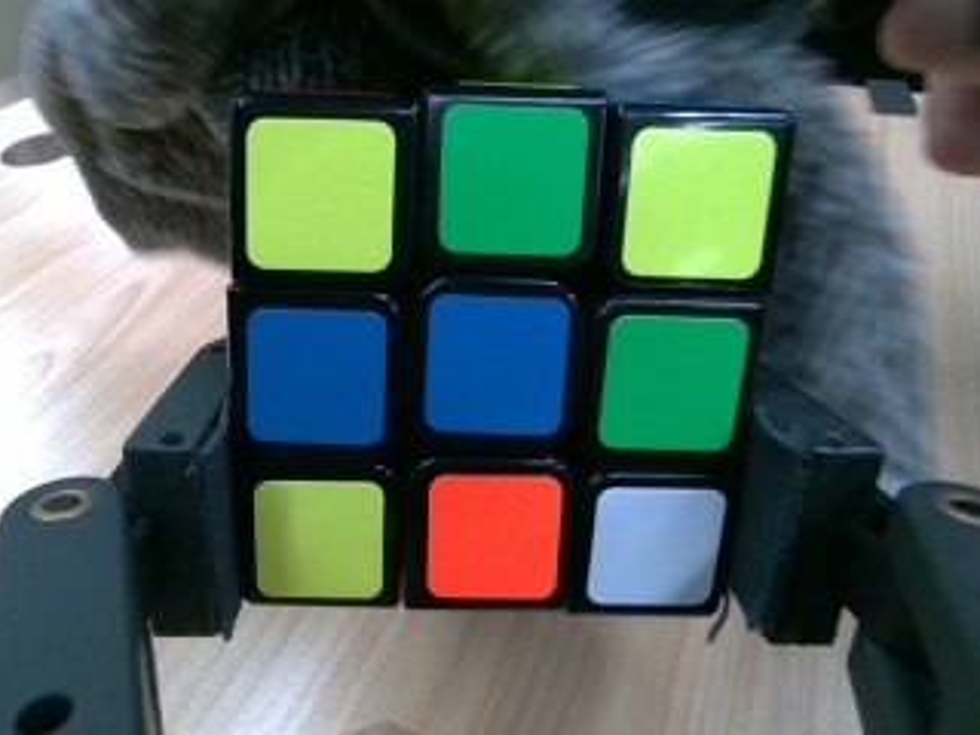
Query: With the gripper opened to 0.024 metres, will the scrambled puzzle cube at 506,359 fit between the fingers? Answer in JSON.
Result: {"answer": false}
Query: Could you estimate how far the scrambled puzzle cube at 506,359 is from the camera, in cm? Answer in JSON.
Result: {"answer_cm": 7.6}
